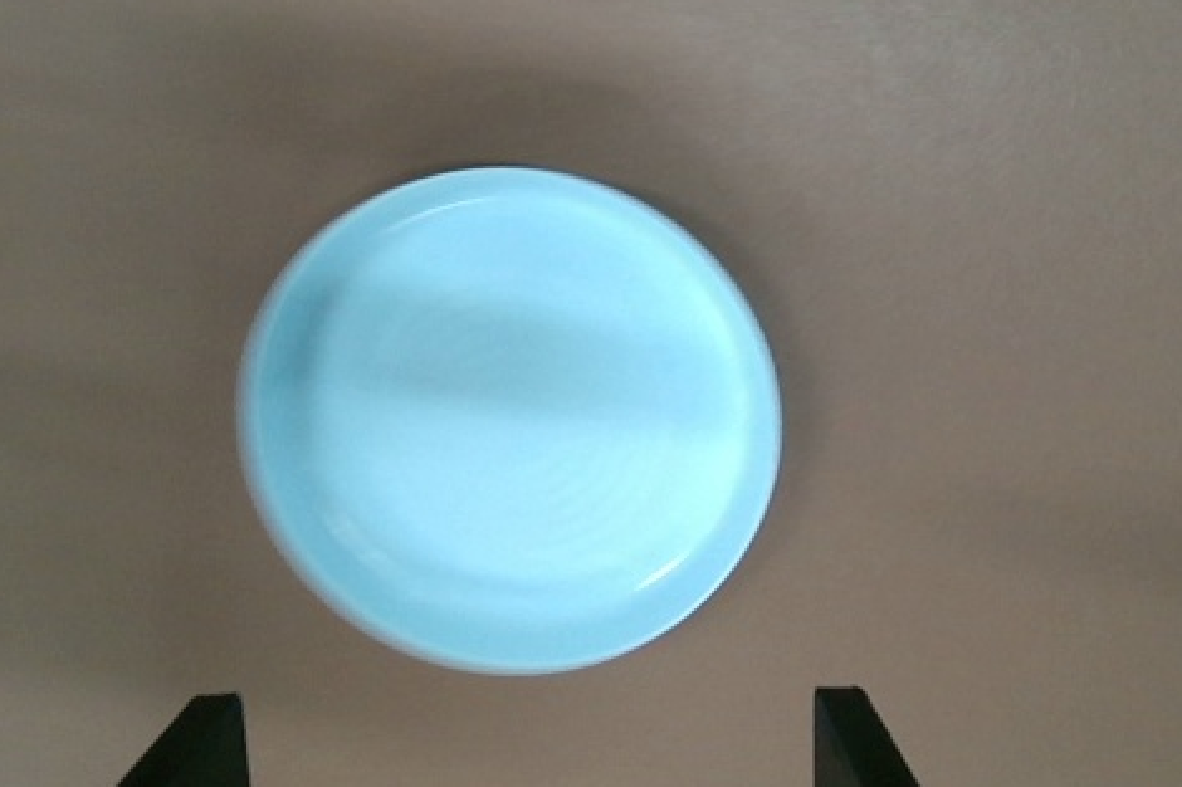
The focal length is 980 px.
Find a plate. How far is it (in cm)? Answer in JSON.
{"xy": [506, 406], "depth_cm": 34.6}
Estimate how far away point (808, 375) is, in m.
0.338
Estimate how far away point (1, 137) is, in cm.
32.9
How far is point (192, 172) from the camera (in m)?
0.329
